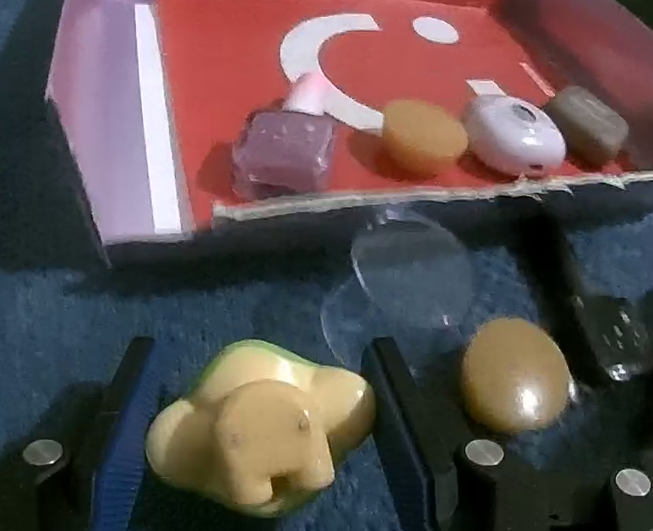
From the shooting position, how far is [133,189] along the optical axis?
0.179 metres

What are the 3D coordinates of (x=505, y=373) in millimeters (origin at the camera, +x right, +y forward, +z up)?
(54, 147, -32)

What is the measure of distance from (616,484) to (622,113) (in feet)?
0.978

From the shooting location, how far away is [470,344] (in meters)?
0.151

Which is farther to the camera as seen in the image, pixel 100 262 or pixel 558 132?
pixel 558 132

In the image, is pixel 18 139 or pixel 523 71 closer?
pixel 18 139

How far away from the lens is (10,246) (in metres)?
0.152

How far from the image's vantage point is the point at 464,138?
0.214 m

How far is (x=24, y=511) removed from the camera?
5.9 cm

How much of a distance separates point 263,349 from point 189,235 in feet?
0.143

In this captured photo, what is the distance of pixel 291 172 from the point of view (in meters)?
0.176

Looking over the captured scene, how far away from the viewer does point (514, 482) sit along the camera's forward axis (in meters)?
0.074

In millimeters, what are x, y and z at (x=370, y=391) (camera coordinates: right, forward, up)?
(10, 108, -27)

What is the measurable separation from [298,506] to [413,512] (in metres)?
0.027

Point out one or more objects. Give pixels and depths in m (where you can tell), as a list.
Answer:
- white case [514, 136]: 0.218 m
- orange puff [423, 136]: 0.206 m
- yellow elephant toy [257, 436]: 0.093 m
- pink-walled box [113, 102]: 0.207 m
- nail polish bottle [286, 153]: 0.176 m
- clear round lid [413, 263]

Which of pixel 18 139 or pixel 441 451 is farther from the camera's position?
pixel 18 139

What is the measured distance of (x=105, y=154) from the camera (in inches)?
7.25

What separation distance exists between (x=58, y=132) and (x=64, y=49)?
0.097 ft
